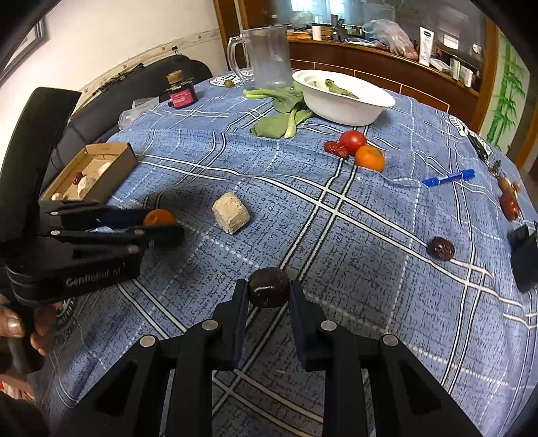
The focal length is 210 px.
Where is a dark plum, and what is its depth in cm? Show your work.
Position in the image: (268, 286)
Edge pixels: (248, 288), (289, 287)
Apparent span = √((289 − 248)² + (288 − 287)²) = 41 px
True span ≈ 2.3 cm
Distance = focal length × true span ÷ apparent span = 210 × 2.3 ÷ 41 = 11.8 cm
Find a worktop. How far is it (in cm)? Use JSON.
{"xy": [353, 215], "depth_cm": 16.1}
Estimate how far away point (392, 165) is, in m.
0.184
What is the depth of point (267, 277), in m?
0.115
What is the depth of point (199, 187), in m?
0.199
